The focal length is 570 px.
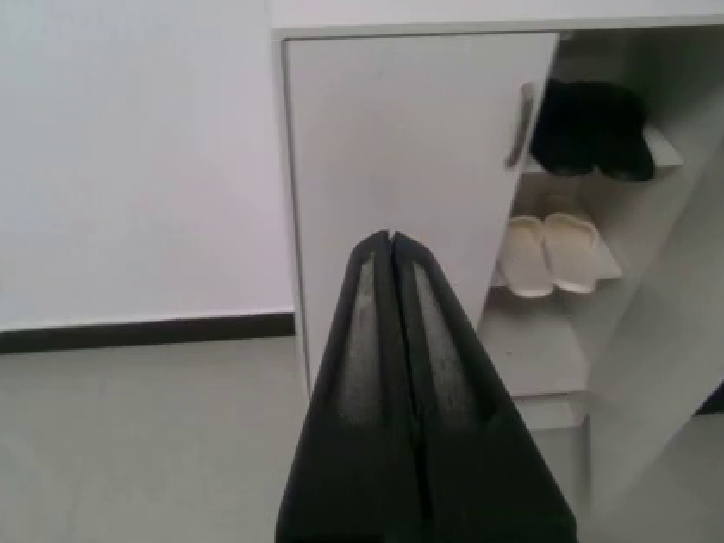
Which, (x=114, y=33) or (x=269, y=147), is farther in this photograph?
(x=269, y=147)

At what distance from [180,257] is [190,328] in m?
0.203

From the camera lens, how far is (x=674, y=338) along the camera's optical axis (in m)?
0.840

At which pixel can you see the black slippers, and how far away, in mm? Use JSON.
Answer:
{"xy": [592, 128], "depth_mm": 780}

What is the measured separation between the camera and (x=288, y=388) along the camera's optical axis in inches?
46.43

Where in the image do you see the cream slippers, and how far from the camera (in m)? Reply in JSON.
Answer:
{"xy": [564, 255], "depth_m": 0.931}

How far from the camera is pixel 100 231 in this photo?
1.005m

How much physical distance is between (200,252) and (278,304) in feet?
0.693

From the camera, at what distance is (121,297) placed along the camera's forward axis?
3.710 feet

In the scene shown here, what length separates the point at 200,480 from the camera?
1.049 metres

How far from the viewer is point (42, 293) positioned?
109.7cm

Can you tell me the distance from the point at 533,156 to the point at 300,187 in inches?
13.08

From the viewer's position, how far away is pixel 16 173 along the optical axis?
90.0 cm

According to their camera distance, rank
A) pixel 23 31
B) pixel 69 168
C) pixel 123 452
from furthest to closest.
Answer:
pixel 123 452, pixel 69 168, pixel 23 31

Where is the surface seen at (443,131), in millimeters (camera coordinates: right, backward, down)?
(84, -596, -146)

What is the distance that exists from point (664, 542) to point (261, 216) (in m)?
0.940

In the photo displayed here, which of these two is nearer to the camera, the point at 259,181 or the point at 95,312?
the point at 259,181

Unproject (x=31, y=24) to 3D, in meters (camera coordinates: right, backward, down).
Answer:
(-0.444, -0.745, -0.331)

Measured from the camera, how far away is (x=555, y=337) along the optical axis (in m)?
1.122
